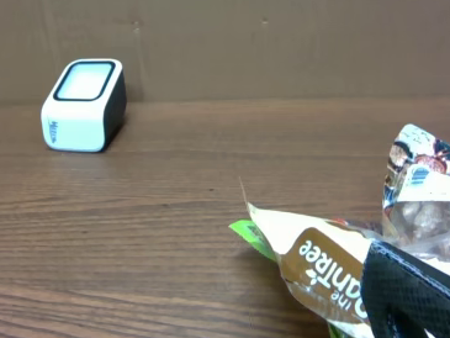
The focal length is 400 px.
Query: whats the distance gripper tips -> the white label at (x=429, y=185)
(Unit: cm) No need to be exact. Tell me briefly.
Result: Distance is 25 centimetres.
